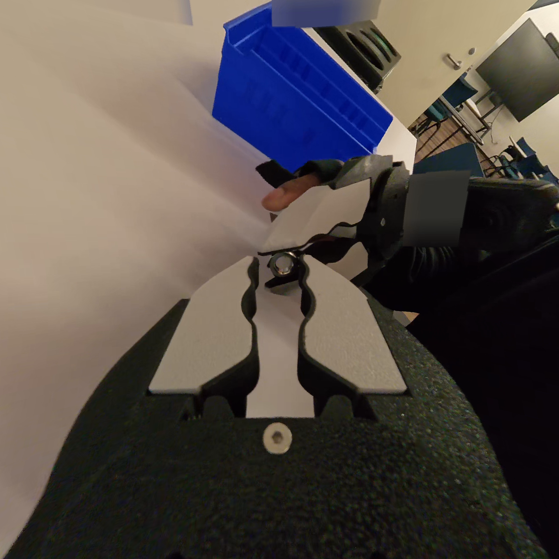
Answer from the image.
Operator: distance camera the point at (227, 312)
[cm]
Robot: 8.9 centimeters
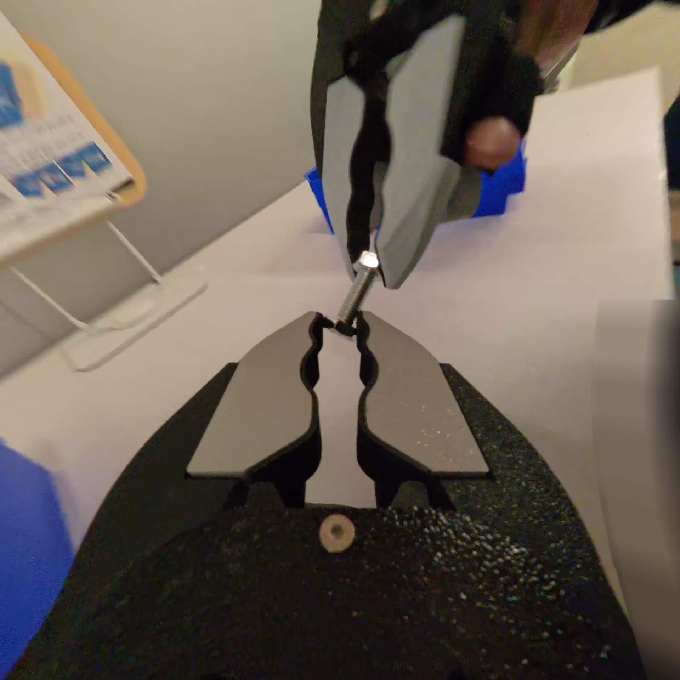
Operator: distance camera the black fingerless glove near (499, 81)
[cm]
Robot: 10.3 centimeters
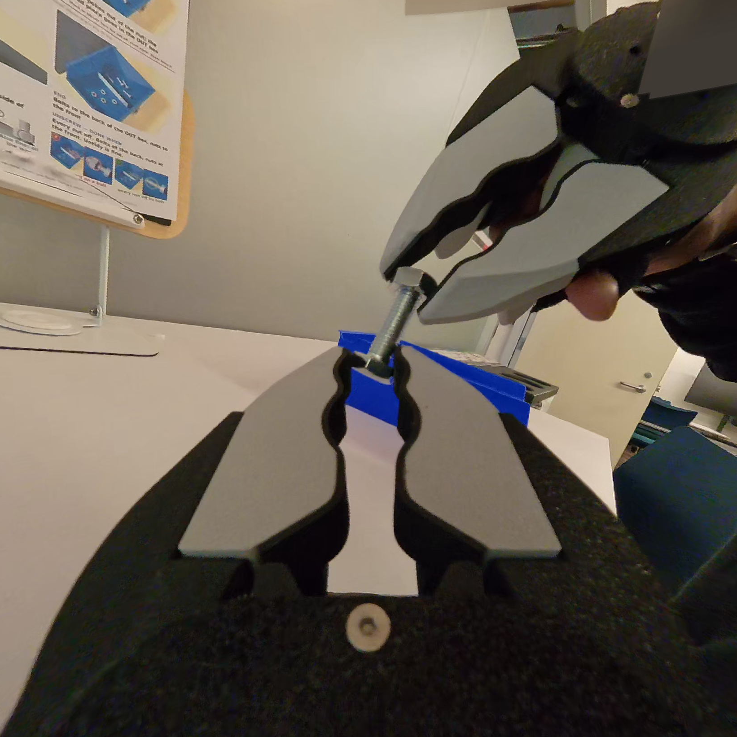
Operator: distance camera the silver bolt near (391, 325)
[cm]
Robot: 13.3 centimeters
